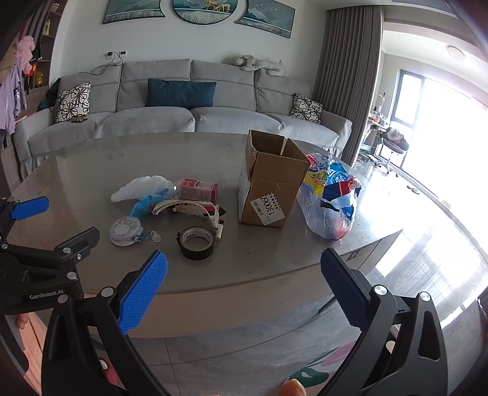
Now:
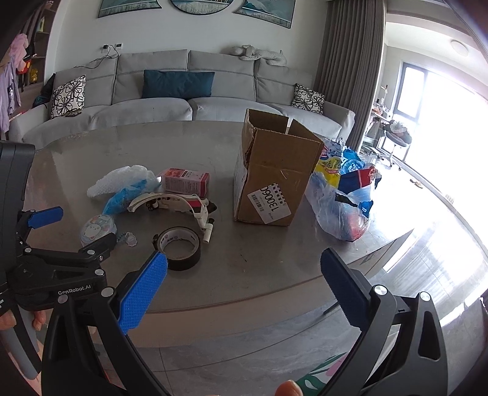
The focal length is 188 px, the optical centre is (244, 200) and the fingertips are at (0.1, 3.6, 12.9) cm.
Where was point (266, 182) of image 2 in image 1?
[265, 192]
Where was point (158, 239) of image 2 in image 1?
[180, 236]
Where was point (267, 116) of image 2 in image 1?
[267, 137]
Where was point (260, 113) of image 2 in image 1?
[260, 134]
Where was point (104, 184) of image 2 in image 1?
[128, 191]
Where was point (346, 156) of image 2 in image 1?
[334, 169]
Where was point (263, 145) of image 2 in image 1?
[263, 164]
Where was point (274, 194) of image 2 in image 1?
[271, 201]
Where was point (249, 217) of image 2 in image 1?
[251, 220]
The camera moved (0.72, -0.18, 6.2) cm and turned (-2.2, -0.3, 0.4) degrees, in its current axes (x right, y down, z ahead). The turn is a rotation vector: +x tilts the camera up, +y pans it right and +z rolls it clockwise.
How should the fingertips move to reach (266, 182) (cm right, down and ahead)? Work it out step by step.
Same point in image 1: (265, 192)
Lens distortion: small
Without the rotation = (265, 192) rotated by (2.2, 0.3, -0.4) degrees = (266, 185)
Disparity in y = 185 - 182 = 3 px, too small to triangulate
Estimated depth ≈ 21.1 cm
Right of the camera = (x - centre x) * depth / focal length = (266 - 244) * 21.1 / 188 = 2.5 cm
Down from the camera = (y - centre y) * depth / focal length = (182 - 200) * 21.1 / 188 = -2.0 cm
Offset = (right, down, depth) - fingertips = (2.5, -2.0, 21.1) - (0.1, 3.6, 12.9) = (2.4, -5.6, 8.2) cm
Between the fingers? no
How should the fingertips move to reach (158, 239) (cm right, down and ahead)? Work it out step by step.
Same point in image 1: (180, 236)
Lens distortion: too large to triangulate
Estimated depth ≈ 18.4 cm
Right of the camera ≈ -9.2 cm
Down from the camera ≈ 4.3 cm
Offset = (right, down, depth) - fingertips = (-9.2, 4.3, 18.4) - (0.1, 3.6, 12.9) = (-9.3, 0.7, 5.5) cm
Between the fingers? no
